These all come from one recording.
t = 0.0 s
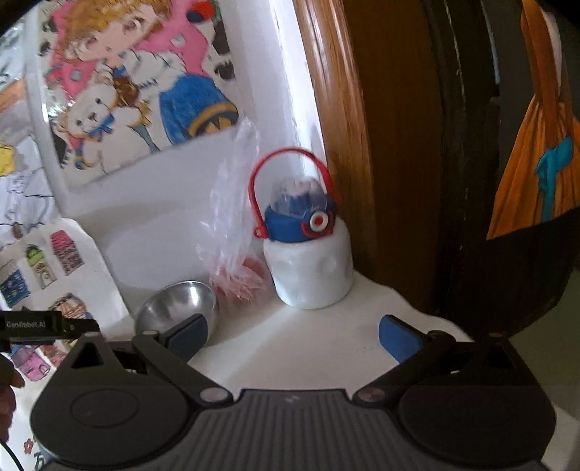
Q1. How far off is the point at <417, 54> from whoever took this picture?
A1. 0.298 meters

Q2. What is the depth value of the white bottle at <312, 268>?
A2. 0.312 meters

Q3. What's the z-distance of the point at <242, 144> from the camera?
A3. 0.302 meters

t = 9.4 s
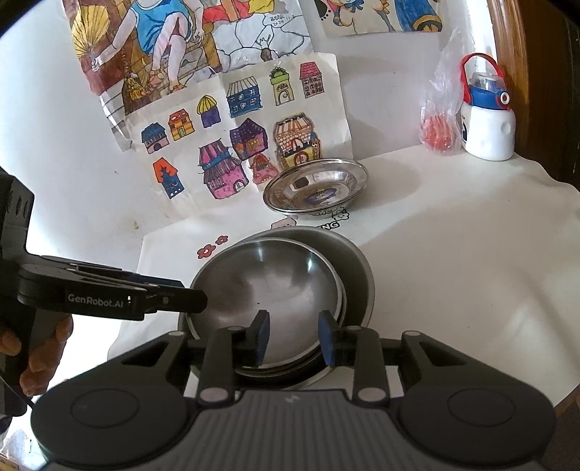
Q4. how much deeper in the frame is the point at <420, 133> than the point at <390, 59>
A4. 0.073 meters

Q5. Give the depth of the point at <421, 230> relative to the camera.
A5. 0.315 meters

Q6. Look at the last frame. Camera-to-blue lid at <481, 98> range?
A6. 0.320 meters

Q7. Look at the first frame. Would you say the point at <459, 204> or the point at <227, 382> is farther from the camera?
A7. the point at <459, 204>

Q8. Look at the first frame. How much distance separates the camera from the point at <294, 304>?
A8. 0.357 meters

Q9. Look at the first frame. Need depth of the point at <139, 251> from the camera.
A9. 0.335 meters

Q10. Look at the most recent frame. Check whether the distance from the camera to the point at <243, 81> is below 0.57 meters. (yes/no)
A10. yes

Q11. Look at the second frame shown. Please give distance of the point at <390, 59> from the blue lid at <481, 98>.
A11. 0.180 meters

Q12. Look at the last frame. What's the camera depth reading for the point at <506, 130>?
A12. 0.324 meters

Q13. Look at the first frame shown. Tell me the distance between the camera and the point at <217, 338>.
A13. 0.341 meters

